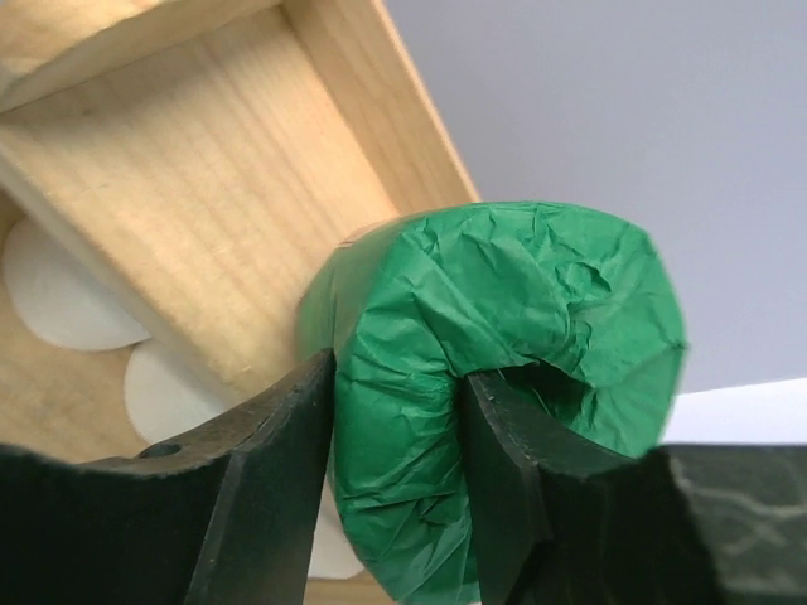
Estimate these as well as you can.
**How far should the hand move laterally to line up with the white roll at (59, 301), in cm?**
21.2 centimetres left

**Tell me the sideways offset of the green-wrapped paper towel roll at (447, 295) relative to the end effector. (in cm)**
1.3 centimetres right

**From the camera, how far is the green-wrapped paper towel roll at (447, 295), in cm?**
11.8 centimetres

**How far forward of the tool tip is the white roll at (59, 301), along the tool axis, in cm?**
10.8 centimetres

